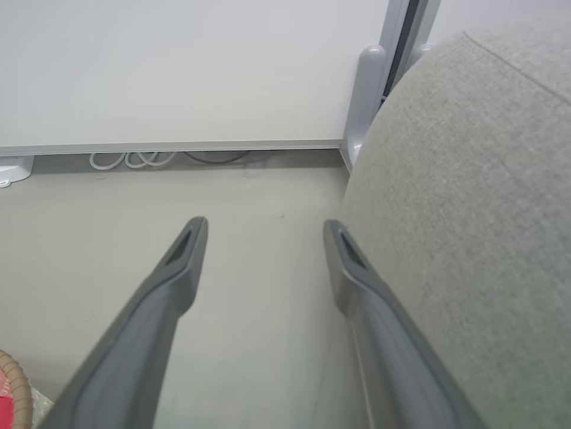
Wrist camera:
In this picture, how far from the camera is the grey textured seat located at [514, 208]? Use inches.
4.5 inches
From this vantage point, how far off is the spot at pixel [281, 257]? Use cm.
45.7 centimetres
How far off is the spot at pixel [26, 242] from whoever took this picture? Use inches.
17.5 inches
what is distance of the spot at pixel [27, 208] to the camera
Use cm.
49.6 centimetres
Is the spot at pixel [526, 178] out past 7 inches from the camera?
no
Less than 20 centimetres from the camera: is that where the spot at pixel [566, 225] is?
yes
